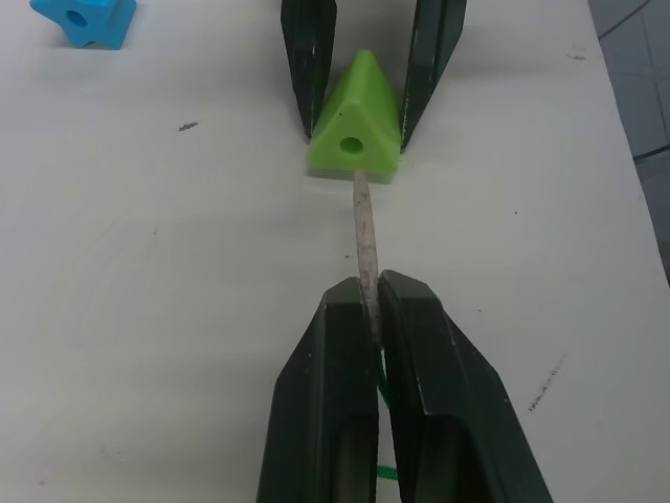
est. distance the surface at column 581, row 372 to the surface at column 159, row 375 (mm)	129
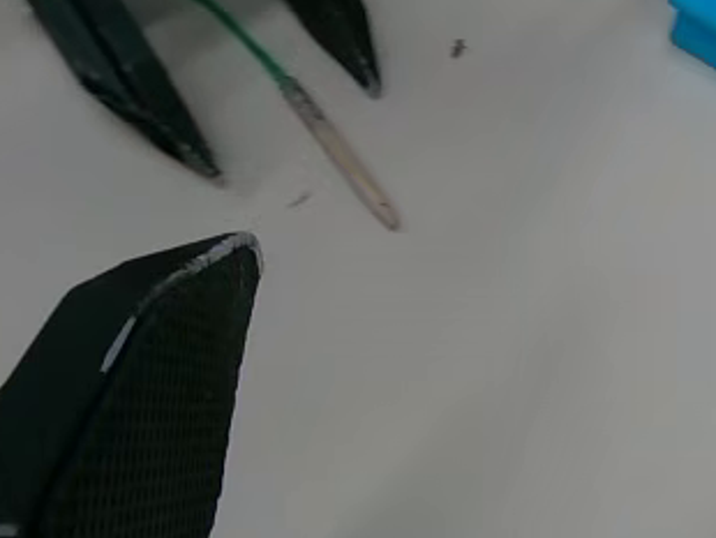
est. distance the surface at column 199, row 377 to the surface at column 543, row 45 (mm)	180
